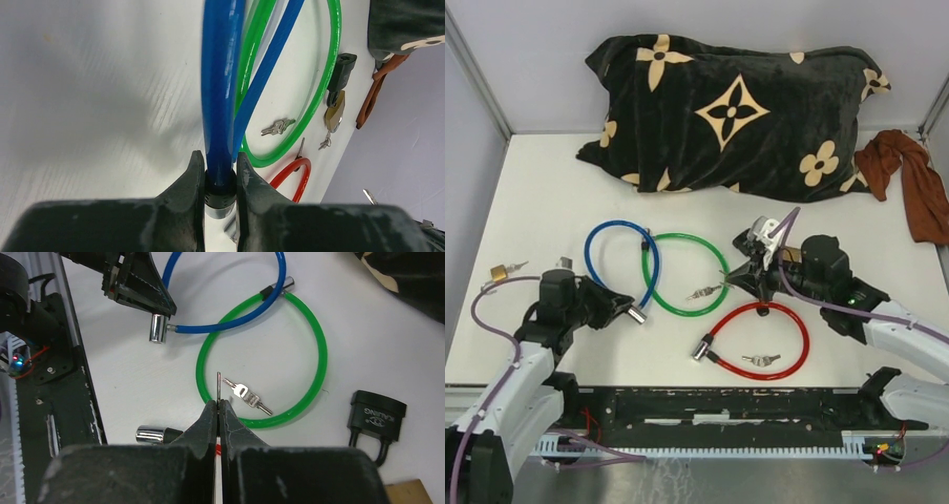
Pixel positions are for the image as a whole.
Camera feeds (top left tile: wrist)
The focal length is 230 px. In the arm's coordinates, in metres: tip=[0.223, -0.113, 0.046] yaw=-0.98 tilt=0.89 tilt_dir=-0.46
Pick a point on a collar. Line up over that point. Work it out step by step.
Collar: pixel (220, 185)
Where the gripper would land: (184, 133)
Offset right in the picture ≈ -0.029 m (measured in the arm's xy plane; from this camera angle, the point appears right of the landing spot)
Offset up in the picture ≈ 0.010 m (measured in the arm's xy plane; from this camera angle, the point appears below the landing spot)
Picture right, in the arm's axes = (cos(yaw), sin(yaw)) = (cos(-0.98), sin(-0.98)) = (0.557, -0.830)
Picture up, in the arm's axes = (-sin(yaw), cos(yaw)) = (0.830, 0.557)
Move = offset right * picture right + offset up * picture up = -0.029 * (0.557, -0.830) + 0.010 * (0.830, 0.557) = (-0.008, 0.030) m
Target = tip + move = (0.223, -0.113) + (-0.008, 0.030) = (0.215, -0.083) m
Length of the move = sqrt((-0.008)^2 + 0.030^2) = 0.031 m
Lined up before the move (within 0.02 m)? 0.031 >= 0.02, so no
